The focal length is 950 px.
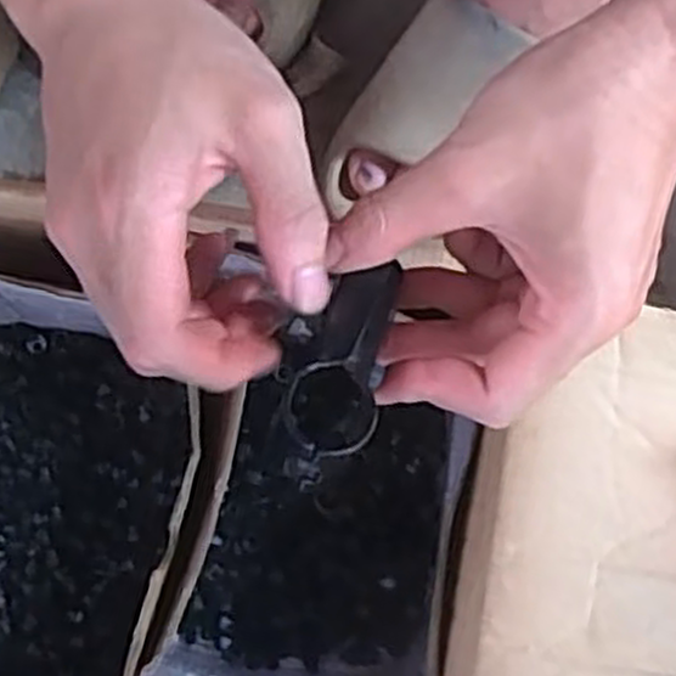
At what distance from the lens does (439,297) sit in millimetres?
348

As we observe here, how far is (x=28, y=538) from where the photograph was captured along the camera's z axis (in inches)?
18.93

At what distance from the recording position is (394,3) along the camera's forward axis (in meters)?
0.60

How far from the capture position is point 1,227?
0.46 meters

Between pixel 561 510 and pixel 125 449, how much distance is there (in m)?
0.23

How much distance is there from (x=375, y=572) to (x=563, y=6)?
30.2 centimetres

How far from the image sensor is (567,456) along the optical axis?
383 millimetres

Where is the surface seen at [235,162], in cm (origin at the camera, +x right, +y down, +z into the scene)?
(-3.3, -5.5, 30.3)

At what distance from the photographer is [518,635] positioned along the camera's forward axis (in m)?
0.37

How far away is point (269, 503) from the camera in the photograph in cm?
47.7

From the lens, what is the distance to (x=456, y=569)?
40.1 centimetres

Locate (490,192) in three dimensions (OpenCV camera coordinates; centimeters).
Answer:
(4.6, -4.3, 28.8)

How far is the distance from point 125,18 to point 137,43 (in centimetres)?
1.1

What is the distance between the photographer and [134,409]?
19.29 inches

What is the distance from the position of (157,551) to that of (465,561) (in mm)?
159

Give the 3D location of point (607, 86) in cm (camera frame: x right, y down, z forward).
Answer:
(7.6, -7.1, 27.5)

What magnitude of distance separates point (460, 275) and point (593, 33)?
0.322 ft
